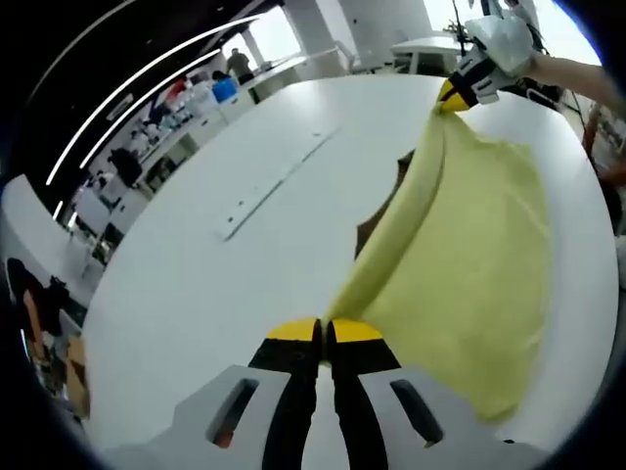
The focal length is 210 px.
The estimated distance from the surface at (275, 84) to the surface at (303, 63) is 0.524 meters.
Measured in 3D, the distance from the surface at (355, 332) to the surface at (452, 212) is 0.152 meters.
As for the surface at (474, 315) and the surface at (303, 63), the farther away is the surface at (303, 63).
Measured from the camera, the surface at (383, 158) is 0.274 meters away.
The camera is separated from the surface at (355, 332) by 0.093 meters.
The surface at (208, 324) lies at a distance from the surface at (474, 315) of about 0.271 meters.
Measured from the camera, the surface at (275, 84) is 2.370 meters away.
